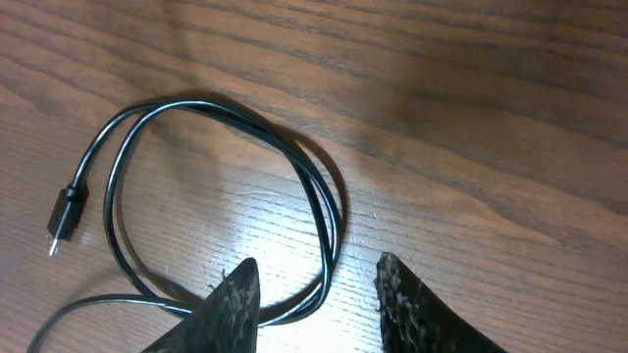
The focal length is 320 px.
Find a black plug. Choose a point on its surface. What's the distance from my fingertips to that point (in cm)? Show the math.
Where the fingertips would meet: at (310, 291), depth ≈ 9.5 cm
Black plug: at (73, 196), depth ≈ 18.6 cm
Ahead = object depth - fingertip depth = 18.6 - 9.5 = 9.1 cm
Right of the fingertips ≈ -14.0 cm
Down from the fingertips ≈ -2.2 cm
Distance = √(ahead² + right² + down²) = √(9.1² + (-14.0)² + (-2.2)²) = 16.8 cm
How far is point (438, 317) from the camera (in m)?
0.061
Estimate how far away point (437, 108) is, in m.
0.143
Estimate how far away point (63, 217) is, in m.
0.187
